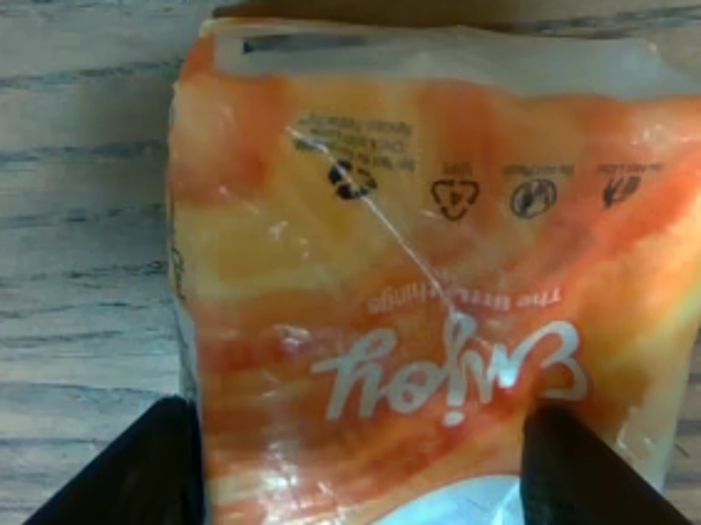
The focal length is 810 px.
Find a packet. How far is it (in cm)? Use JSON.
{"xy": [453, 187], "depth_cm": 7.6}
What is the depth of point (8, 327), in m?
0.10
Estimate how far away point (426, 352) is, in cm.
7.9
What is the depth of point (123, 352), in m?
0.11
